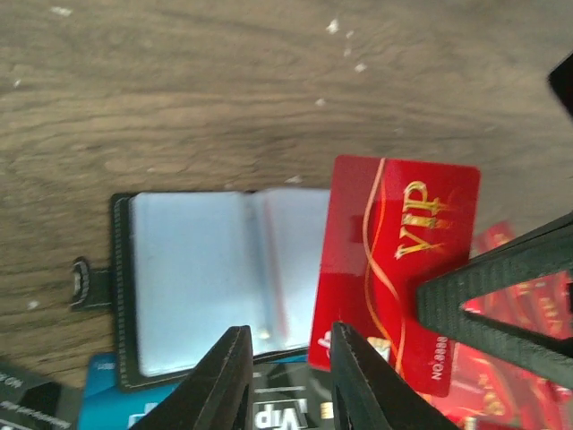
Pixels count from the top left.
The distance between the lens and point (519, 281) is one hundred eleven millimetres.
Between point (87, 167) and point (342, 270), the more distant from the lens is point (87, 167).
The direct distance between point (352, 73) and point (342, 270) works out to two hundred twenty-three millimetres.
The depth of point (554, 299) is three hundred ten millimetres.
